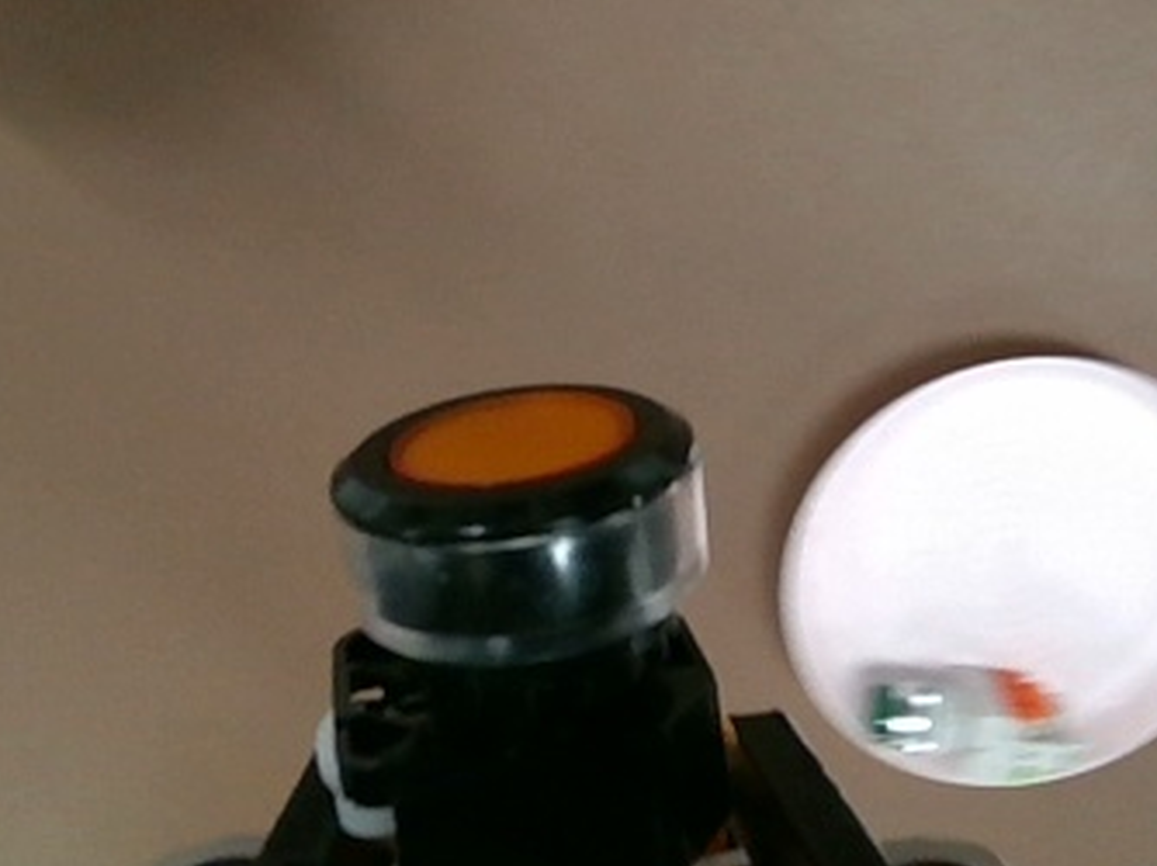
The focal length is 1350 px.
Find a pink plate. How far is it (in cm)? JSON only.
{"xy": [1065, 504], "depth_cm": 52.9}
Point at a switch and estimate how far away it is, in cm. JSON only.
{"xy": [524, 552], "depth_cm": 11.7}
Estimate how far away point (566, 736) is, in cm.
12.5
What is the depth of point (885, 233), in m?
0.50
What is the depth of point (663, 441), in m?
0.13
